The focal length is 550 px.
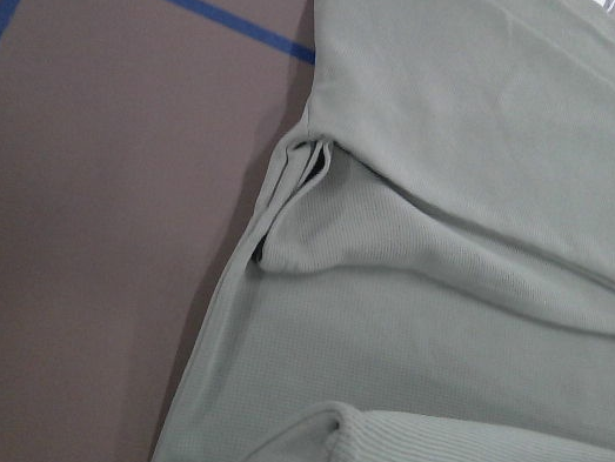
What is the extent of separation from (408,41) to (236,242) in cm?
18.5

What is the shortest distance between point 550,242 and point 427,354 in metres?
0.122

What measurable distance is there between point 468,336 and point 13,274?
0.849 feet

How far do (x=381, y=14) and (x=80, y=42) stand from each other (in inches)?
7.67

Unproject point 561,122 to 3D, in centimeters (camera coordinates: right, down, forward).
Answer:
(18.6, -8.0, 40.3)

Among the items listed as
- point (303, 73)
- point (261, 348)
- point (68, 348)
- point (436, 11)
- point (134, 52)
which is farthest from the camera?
point (436, 11)

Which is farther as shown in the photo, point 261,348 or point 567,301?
point 567,301

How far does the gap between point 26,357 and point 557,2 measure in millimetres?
438

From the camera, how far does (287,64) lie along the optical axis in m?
0.348

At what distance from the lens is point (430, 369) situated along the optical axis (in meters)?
0.324

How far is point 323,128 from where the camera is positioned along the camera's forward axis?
0.328m

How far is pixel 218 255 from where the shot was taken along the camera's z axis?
0.305 metres

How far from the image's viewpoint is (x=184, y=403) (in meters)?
0.278

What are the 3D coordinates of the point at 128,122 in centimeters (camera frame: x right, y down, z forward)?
(-10.2, -6.2, 31.0)

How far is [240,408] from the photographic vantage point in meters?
0.286

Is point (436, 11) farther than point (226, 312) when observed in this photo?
Yes

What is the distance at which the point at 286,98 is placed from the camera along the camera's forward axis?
34.2 centimetres

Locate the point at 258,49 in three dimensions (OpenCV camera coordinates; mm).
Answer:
(-31, -115, 345)

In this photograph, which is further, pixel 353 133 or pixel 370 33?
pixel 370 33

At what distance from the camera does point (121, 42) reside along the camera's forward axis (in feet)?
1.051

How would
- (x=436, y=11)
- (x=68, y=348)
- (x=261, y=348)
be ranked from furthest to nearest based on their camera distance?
1. (x=436, y=11)
2. (x=261, y=348)
3. (x=68, y=348)

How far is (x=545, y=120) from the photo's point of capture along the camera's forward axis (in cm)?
39.9

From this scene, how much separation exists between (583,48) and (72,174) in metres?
0.380
